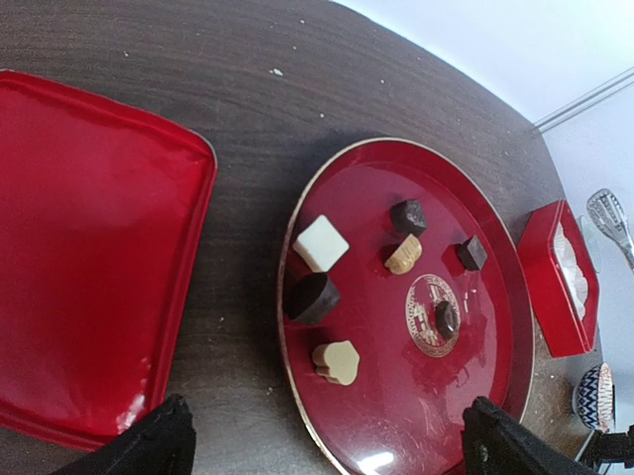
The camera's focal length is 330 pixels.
Suppose the white cube at (320, 244) is rotated so it points at the red lid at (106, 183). Does it then point left or right in the camera's view?
A. right B. left
B
To set a block down between the red lid and the white cube at (320, 244) in the image, which side of the red lid should it go on, right or left?
A. left B. right
B
